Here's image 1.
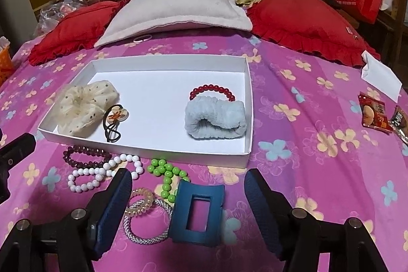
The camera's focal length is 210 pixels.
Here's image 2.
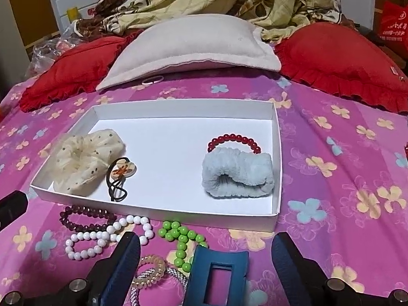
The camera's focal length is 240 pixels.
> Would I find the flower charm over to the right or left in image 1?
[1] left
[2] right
1
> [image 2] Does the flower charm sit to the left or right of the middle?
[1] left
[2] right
1
